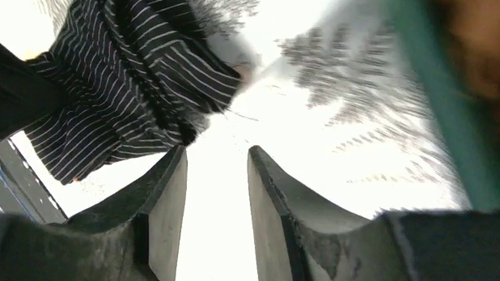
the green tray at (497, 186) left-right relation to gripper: Right.
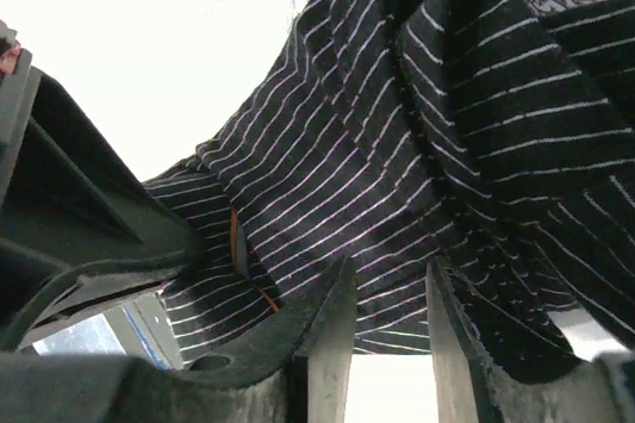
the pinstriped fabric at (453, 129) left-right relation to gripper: Right.
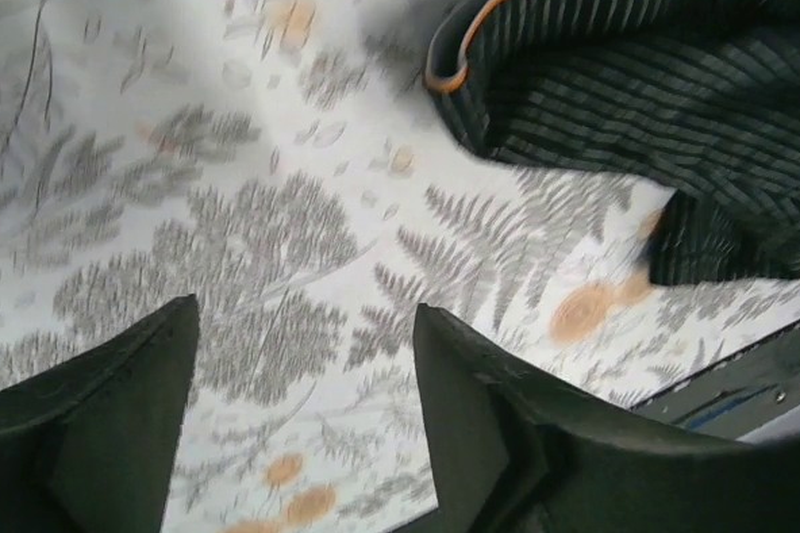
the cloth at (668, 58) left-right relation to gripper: Right.
